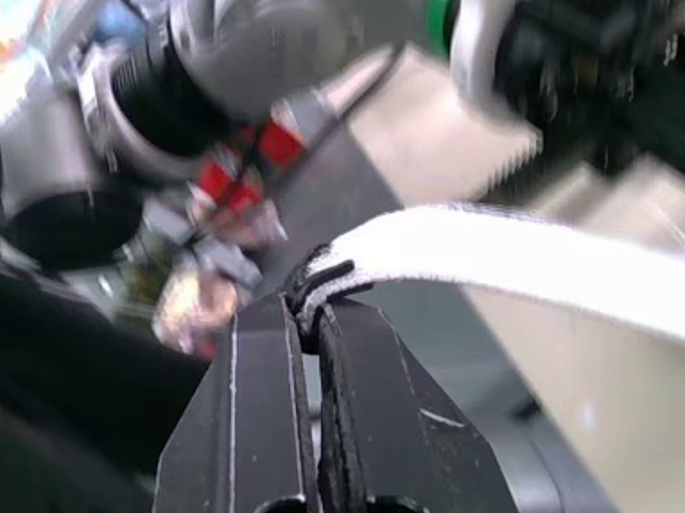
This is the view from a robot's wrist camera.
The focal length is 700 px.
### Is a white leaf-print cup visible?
No.

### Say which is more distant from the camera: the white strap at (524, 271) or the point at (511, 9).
The point at (511, 9).

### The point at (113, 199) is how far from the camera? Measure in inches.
About 11.7 inches.

